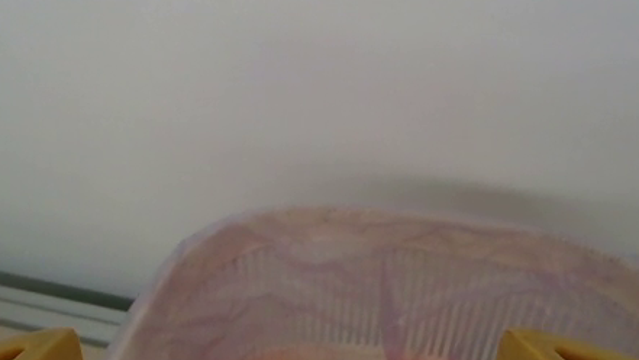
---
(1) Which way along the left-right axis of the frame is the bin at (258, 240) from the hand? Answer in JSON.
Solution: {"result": "left"}
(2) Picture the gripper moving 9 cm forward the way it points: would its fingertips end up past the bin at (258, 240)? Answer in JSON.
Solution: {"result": false}
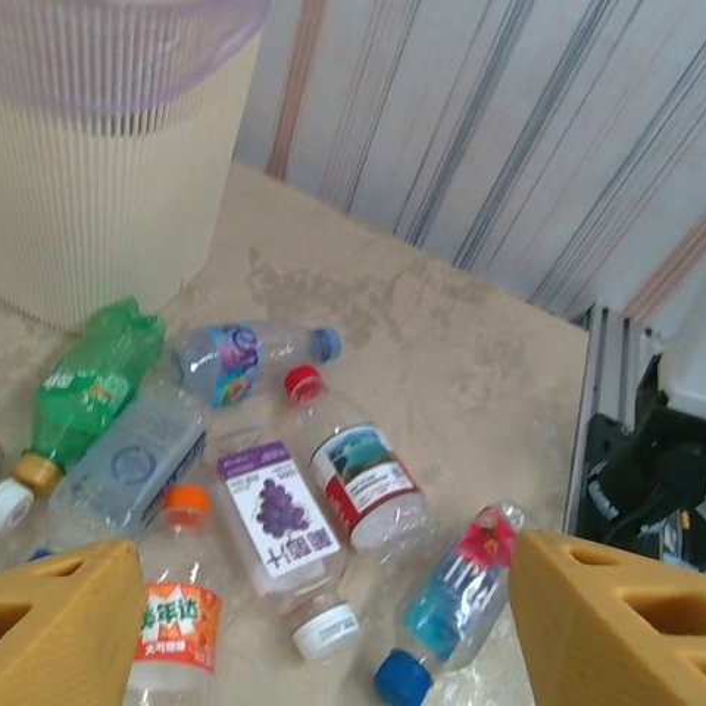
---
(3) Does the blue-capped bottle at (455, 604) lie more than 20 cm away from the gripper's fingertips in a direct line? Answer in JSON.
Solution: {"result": true}
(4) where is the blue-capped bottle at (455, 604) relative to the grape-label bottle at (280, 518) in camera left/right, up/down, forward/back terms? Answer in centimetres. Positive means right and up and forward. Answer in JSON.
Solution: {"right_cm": 11.3, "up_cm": -4.8, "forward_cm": -2.3}
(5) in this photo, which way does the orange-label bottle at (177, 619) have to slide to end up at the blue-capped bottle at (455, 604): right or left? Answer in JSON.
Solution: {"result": "right"}
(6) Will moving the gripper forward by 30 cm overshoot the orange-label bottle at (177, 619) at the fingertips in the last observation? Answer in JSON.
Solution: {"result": true}
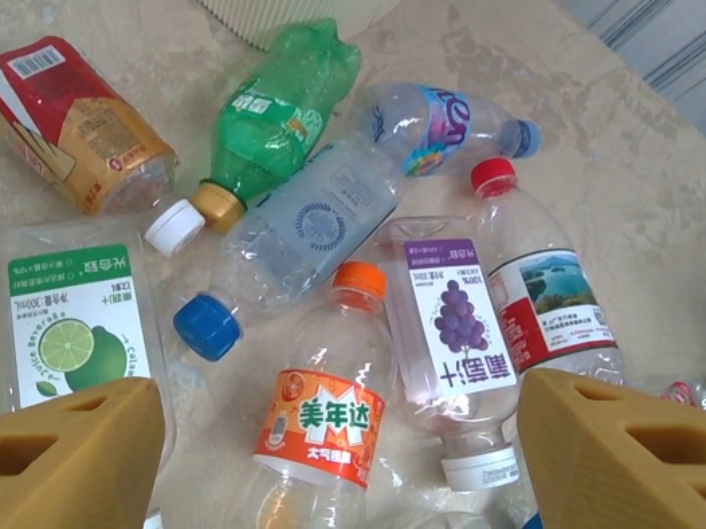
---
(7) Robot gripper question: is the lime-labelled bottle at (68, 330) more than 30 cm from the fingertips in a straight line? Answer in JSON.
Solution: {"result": false}
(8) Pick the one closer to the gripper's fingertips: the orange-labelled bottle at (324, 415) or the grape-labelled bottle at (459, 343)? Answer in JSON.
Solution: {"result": "orange-labelled bottle"}
